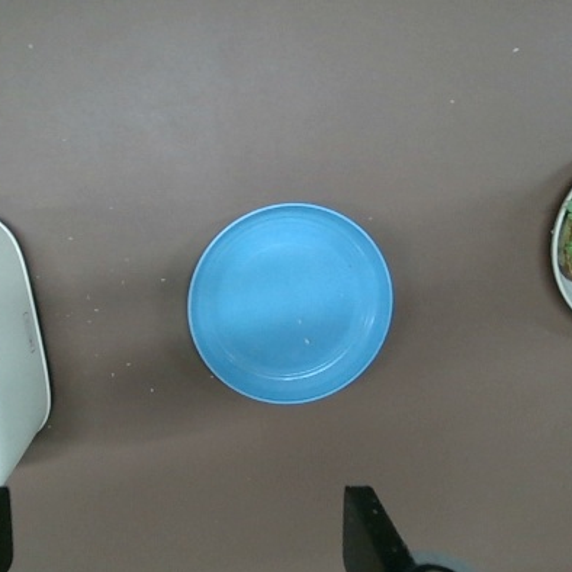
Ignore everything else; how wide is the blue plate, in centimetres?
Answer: 19.9 cm
